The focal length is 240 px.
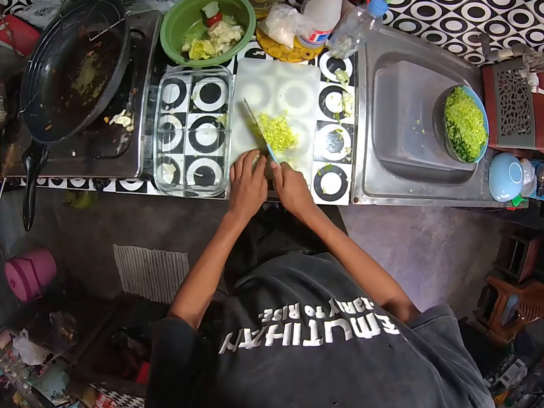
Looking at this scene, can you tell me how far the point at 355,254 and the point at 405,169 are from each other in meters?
0.42

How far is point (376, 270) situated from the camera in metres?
0.38

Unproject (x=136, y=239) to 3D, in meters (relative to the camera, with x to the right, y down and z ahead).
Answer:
(-0.858, 0.233, 1.344)

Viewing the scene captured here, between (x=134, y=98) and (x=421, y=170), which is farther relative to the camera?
(x=421, y=170)

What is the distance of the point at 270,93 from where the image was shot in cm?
51.6

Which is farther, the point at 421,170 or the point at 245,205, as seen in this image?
the point at 421,170

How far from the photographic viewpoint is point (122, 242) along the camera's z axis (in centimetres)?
134.3

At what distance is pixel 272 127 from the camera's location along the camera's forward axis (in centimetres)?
52.6

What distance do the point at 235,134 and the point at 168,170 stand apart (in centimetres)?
17.9

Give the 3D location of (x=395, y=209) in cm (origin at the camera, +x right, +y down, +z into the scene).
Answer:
(81.9, 4.6, 145.4)

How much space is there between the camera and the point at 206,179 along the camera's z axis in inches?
21.38

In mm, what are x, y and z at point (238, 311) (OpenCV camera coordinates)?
(-47, 151, 312)

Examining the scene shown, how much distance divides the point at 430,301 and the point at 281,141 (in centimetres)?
202.7

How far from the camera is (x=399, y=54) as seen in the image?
508 mm

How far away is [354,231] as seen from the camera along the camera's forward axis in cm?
145.1

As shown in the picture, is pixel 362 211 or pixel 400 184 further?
pixel 362 211

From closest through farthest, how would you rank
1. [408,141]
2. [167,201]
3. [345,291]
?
[345,291] → [408,141] → [167,201]

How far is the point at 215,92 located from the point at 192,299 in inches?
17.57

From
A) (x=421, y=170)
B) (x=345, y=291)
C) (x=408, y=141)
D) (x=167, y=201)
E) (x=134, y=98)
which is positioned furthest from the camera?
(x=167, y=201)

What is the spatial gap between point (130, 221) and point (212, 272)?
3.825ft

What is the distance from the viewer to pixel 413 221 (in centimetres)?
148.6

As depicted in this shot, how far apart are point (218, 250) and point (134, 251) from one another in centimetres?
123.0

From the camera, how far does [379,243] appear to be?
4.932 ft
